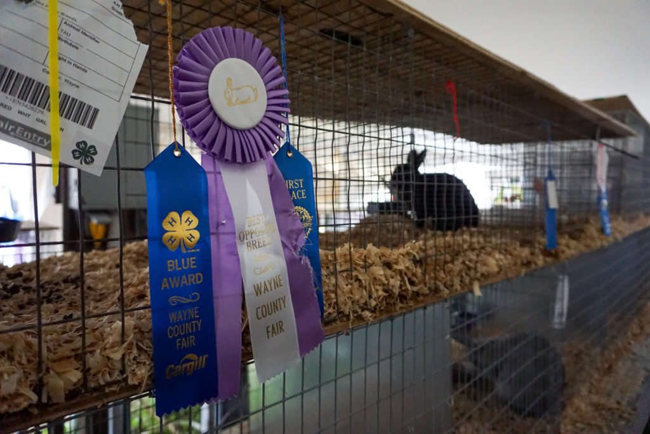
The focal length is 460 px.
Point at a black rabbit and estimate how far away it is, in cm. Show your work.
Position in the image: (515, 368)
Edge pixels: (454, 329), (563, 401)
Span in the image = √((563 - 454)² + (401 - 329)²) = 131 px
True span ≈ 27.5 cm
Depth = focal length · true span / span in the image = 460 · 27.5 / 131 = 96.6 cm
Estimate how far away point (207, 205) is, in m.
0.349
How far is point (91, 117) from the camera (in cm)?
30.1
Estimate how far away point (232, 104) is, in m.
0.353
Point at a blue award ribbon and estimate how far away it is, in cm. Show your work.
Position in the image: (179, 282)
Edge pixels: (171, 143), (185, 405)
Span in the image = √((185 - 171)² + (405 - 143)²) = 262 px
True span ≈ 18.7 cm
Depth = focal length · true span / span in the image = 460 · 18.7 / 262 = 32.8 cm
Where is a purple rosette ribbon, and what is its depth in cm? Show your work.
Position in the image: (246, 201)
Edge pixels: (220, 27), (272, 376)
Span in the image = √((272 - 220)² + (376 - 27)²) = 353 px
True span ≈ 27.9 cm
Depth = focal length · true span / span in the image = 460 · 27.9 / 353 = 36.4 cm
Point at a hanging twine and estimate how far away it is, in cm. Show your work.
Position in the image: (284, 72)
Edge pixels: (281, 15), (289, 155)
Span in the image = √((289 - 281)² + (155 - 15)²) = 140 px
True span ≈ 12.4 cm
Depth = focal length · true span / span in the image = 460 · 12.4 / 140 = 40.7 cm
